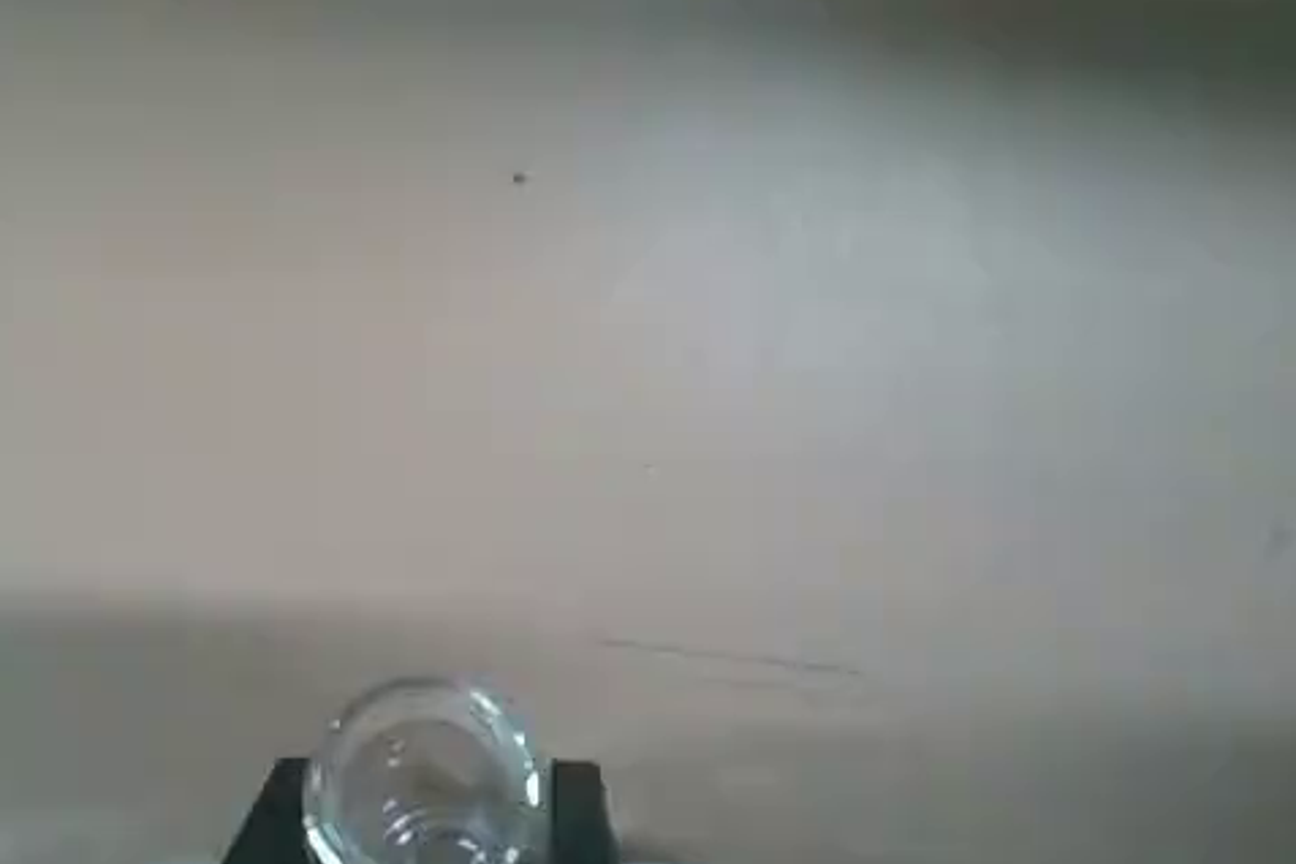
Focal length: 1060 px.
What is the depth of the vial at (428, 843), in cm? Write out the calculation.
Actual size ≈ 2.6 cm
Endpoints: (308, 843), (539, 843)
Size in the image = 539 − 308 = 231 px
Depth = focal length × actual size / size in the image = 1060 × 2.6 / 231 = 11.9 cm
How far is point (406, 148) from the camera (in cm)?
25.1
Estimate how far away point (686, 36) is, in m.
0.272
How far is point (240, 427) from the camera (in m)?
0.211
